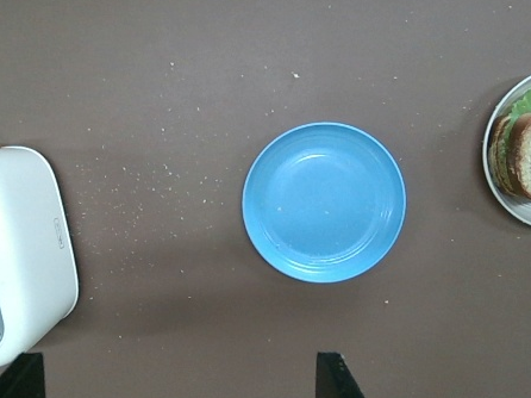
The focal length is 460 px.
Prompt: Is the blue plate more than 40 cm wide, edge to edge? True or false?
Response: false

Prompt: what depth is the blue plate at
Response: About 57.8 cm from the camera.

